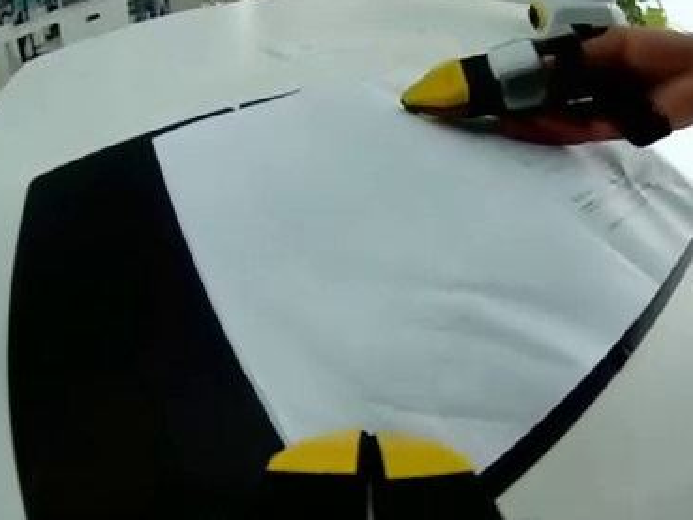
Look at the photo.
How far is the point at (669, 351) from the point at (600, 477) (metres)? 0.082
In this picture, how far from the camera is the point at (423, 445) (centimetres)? 9.7
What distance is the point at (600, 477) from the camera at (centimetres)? 10.6
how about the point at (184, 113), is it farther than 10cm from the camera Yes
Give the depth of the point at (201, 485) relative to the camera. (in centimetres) 10.8
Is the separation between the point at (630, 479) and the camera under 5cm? No
